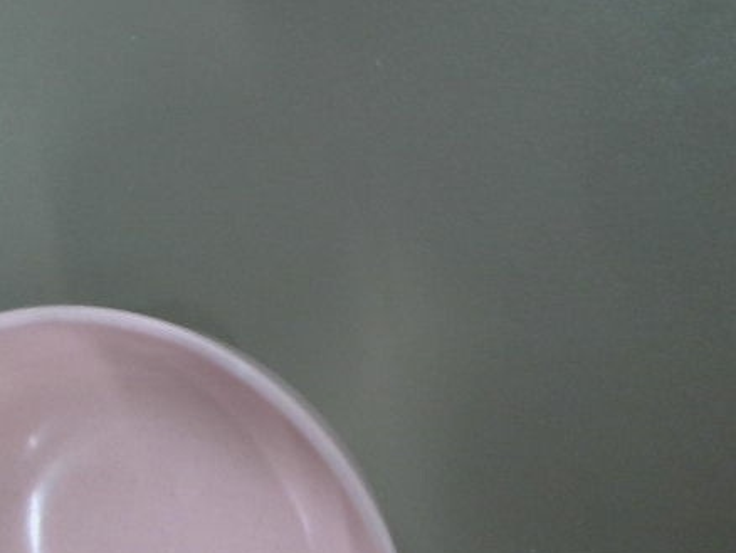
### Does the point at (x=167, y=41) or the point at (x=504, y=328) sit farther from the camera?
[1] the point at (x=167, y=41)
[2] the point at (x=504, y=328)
1

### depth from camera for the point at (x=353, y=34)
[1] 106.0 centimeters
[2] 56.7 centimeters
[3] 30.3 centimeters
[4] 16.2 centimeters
3

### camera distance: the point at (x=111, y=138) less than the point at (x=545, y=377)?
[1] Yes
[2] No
2

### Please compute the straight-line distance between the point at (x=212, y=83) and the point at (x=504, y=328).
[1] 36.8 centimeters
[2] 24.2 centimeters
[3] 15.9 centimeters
3

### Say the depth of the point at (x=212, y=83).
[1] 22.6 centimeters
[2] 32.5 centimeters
2

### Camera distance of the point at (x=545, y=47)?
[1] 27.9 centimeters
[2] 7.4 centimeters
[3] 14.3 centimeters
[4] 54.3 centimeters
1

